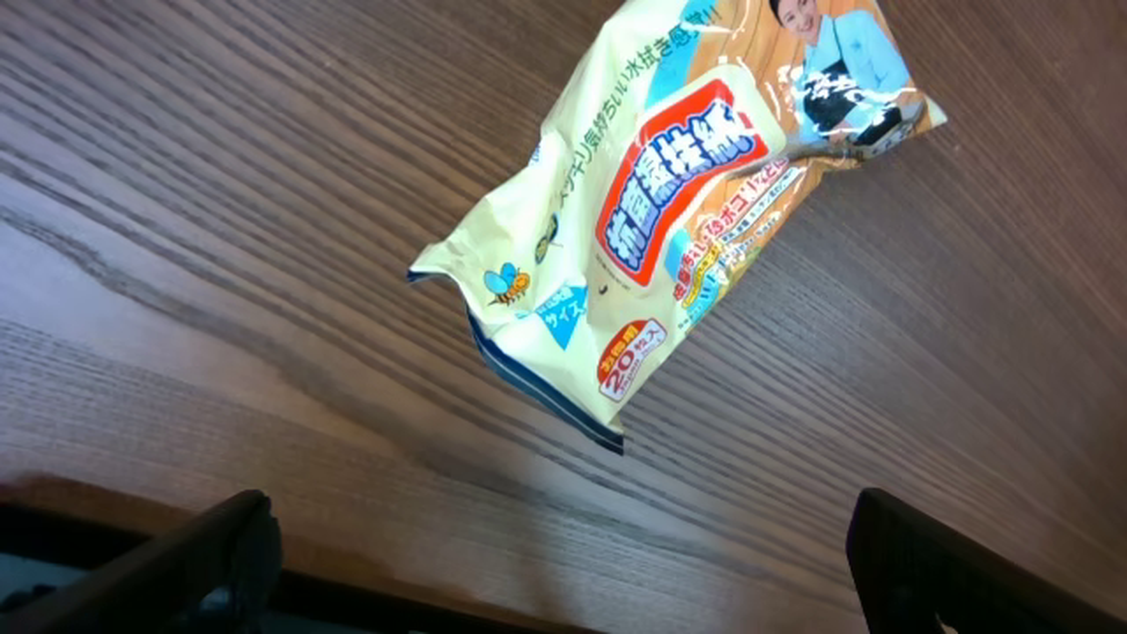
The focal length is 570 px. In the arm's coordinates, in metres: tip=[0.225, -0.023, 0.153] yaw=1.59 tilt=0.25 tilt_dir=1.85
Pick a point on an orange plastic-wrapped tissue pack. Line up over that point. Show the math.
Orange plastic-wrapped tissue pack: at (733, 95)
Where the gripper would land: (480, 282)
Offset right in the image: about 0.094 m
Offset up in the image: about 0.063 m
Image right, in the arm's axes = (cos(yaw), sin(yaw)) = (cos(1.59), sin(1.59)) = (-0.019, 1.000)
Image up, in the arm's axes = (-sin(yaw), cos(yaw)) = (-1.000, -0.019)
Move = offset right * image right + offset up * image up = 0.094 * (-0.019, 1.000) + 0.063 * (-1.000, -0.019) = (-0.065, 0.093) m
Goal = tip + move = (0.225, -0.023) + (-0.065, 0.093) = (0.160, 0.070) m
Length of the move = sqrt((-0.065)^2 + 0.093^2) = 0.113 m
Lined up to begin with (within 0.02 m)? 0.113 >= 0.02, so no
